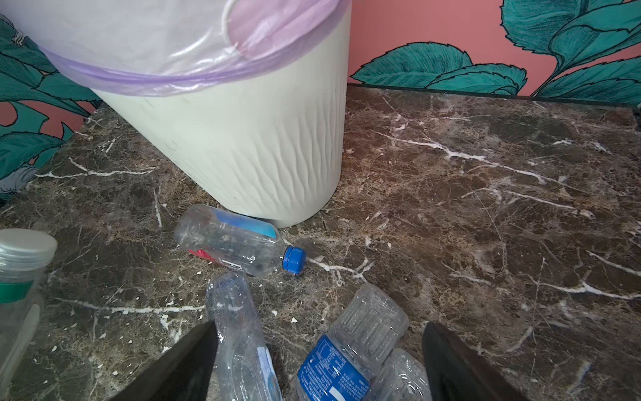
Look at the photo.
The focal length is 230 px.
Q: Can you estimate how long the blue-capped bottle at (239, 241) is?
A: Around 184 mm
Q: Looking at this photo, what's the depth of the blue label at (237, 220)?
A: Around 304 mm
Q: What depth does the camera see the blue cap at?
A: Around 289 mm
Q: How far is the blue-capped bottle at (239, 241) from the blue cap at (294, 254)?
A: Around 73 mm
